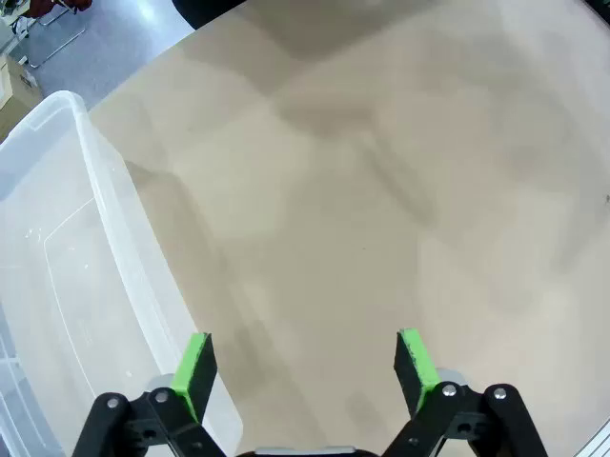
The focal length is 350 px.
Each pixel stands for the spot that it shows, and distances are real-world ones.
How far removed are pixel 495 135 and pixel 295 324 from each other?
0.234 m

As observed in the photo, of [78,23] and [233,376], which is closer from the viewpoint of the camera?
[233,376]

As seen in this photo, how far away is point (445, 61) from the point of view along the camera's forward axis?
0.281m

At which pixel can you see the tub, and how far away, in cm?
(103, 217), 18.4 cm

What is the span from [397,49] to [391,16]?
1.90 inches

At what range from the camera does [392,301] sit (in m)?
0.251

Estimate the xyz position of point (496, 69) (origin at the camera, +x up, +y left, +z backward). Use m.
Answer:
(0.160, -0.187, -0.274)

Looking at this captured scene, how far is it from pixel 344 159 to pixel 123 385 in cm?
28.0

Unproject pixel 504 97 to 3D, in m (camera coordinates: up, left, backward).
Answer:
(0.128, -0.188, -0.268)

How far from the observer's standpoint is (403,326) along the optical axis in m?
0.247

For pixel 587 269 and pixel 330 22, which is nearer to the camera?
pixel 587 269

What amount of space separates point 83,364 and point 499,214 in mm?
403

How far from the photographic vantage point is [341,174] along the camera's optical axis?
10.73 inches

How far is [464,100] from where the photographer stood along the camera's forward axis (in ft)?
0.893

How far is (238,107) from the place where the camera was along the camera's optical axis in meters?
0.295

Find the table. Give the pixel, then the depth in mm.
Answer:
(381, 171), 269 mm

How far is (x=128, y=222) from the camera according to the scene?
8.28 inches

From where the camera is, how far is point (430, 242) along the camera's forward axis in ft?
0.837
